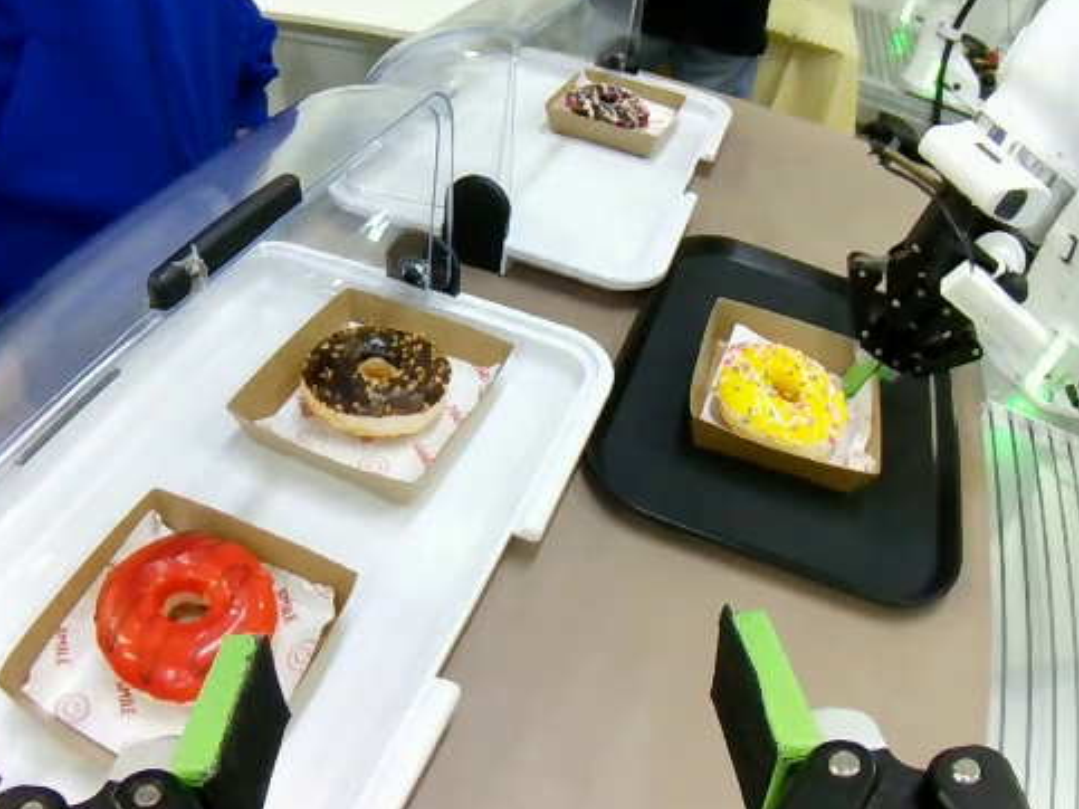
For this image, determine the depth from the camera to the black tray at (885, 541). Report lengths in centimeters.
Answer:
About 46.3 centimeters
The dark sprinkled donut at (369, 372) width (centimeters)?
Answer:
About 9.2 centimeters
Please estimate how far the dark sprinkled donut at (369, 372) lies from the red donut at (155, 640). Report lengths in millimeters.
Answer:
About 218 millimeters
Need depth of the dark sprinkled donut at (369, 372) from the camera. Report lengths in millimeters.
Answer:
About 505 millimeters
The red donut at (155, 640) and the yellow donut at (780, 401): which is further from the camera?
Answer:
The yellow donut
